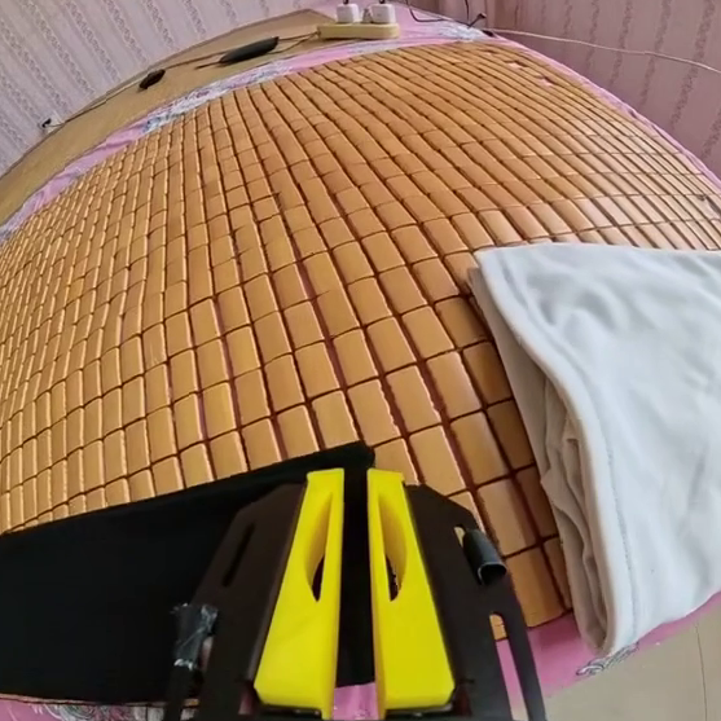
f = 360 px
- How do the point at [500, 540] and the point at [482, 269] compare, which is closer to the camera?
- The point at [500, 540]
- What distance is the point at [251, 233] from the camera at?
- Approx. 31.4 cm
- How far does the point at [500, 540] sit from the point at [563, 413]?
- Approx. 7.3 cm
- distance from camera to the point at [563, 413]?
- Approx. 16.7 cm
